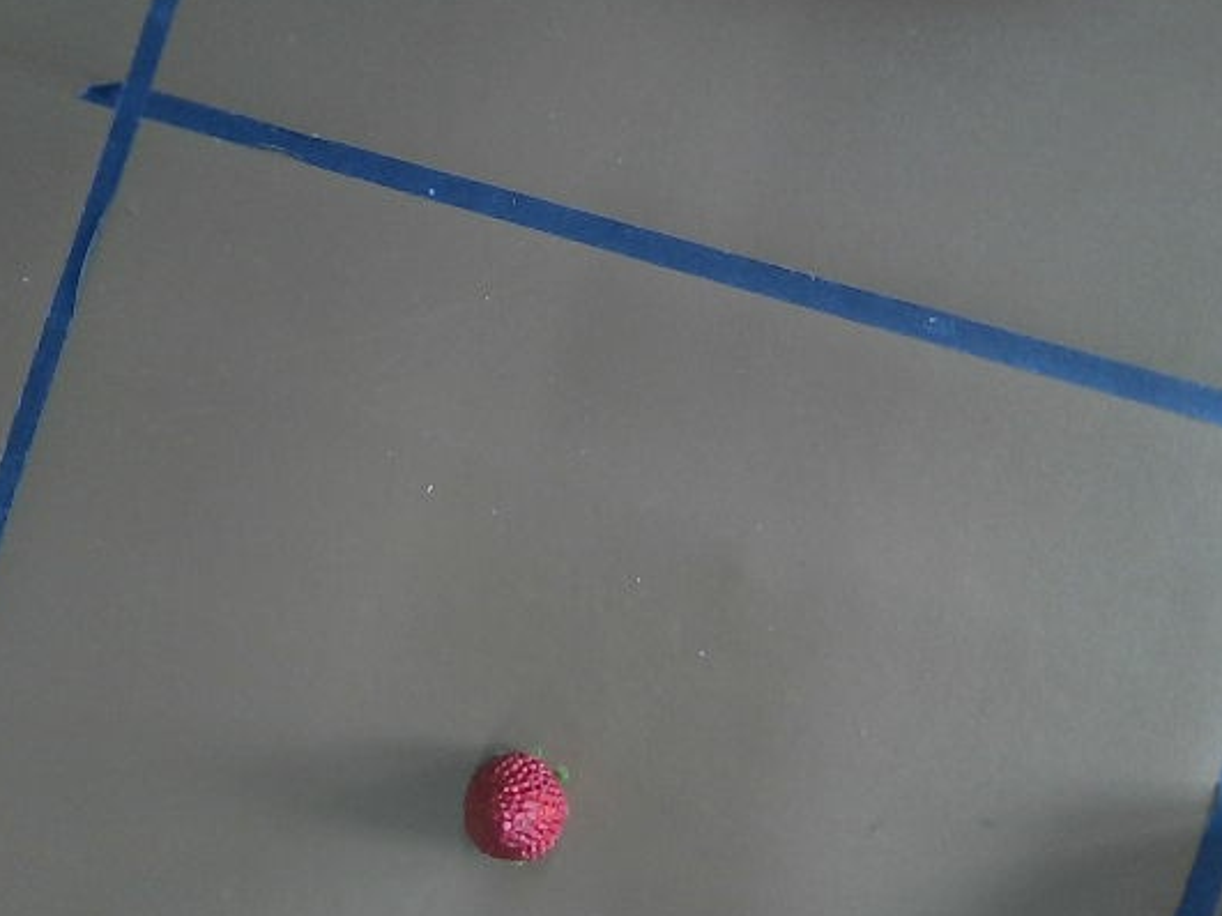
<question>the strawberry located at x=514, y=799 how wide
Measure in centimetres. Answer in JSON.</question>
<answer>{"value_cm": 3.0}</answer>
